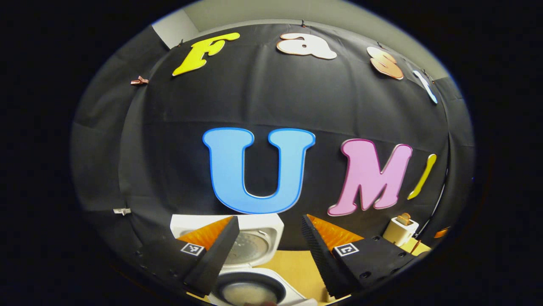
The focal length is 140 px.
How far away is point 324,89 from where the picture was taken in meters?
0.364

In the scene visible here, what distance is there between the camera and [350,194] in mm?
397

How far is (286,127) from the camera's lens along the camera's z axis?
1.255 ft

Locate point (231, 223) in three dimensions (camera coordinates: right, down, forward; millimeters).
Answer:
(-41, 79, 122)

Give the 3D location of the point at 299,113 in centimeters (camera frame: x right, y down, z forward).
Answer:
(8.4, -14.4, 37.8)

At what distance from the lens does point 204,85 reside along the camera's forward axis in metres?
0.383

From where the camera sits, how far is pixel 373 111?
354 mm

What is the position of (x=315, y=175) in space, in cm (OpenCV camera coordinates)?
(13.6, 6.5, 39.7)

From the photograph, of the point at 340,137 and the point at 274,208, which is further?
the point at 274,208

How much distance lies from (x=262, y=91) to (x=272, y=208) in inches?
16.67

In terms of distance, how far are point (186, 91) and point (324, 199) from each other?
0.669m

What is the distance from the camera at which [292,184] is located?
0.402 meters

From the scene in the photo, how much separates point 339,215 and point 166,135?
74.2cm

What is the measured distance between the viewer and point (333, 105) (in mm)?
368

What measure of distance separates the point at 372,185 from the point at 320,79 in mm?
457

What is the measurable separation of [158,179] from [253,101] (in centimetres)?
53.6

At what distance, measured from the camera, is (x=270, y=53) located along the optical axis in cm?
36.6

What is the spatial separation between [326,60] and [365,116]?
10.72 inches

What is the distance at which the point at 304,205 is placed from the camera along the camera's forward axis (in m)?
0.416
